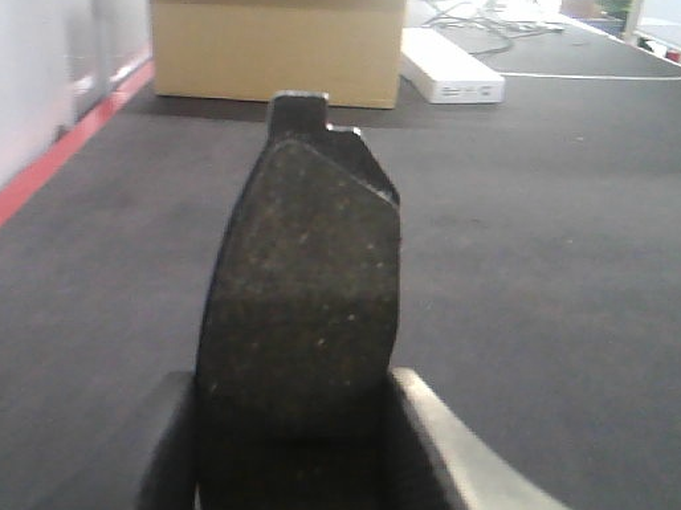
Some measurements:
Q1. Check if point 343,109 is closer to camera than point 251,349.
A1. no

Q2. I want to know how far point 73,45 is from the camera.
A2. 109.9 cm

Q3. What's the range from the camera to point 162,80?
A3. 119.0 cm

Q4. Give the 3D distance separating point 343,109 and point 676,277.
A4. 67.3 cm

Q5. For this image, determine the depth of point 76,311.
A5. 57.0 cm

